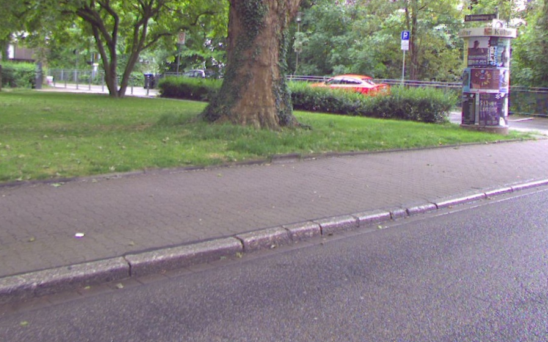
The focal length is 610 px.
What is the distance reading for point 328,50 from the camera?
3603 centimetres

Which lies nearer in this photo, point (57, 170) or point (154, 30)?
point (57, 170)

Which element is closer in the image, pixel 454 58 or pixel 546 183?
pixel 546 183

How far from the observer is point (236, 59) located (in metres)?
12.1

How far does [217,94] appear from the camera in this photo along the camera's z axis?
12268 millimetres

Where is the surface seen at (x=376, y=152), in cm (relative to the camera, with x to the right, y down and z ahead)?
(191, -35, 1164)

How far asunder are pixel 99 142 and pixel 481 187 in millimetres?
5934

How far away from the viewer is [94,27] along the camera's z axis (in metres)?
25.5

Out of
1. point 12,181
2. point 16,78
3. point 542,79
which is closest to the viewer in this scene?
point 12,181

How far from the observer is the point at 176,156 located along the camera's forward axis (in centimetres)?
909

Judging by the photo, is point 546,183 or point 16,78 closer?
point 546,183

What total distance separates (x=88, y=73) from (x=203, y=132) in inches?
1599

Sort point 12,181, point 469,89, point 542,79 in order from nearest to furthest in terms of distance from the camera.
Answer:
point 12,181, point 469,89, point 542,79

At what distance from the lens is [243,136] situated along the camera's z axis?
11.0m

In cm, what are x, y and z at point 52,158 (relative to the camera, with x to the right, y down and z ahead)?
(-306, -16, 828)

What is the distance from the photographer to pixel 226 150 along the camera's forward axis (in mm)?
9924

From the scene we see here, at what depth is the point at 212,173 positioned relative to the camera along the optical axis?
8.65m

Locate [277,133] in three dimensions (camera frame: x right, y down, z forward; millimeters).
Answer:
(57, -696, 11642)

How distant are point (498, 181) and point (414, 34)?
24.3 meters

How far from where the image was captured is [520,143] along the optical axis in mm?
14789

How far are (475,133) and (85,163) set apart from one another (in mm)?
10137

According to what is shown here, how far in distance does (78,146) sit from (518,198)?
6481mm

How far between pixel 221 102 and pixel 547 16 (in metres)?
19.2
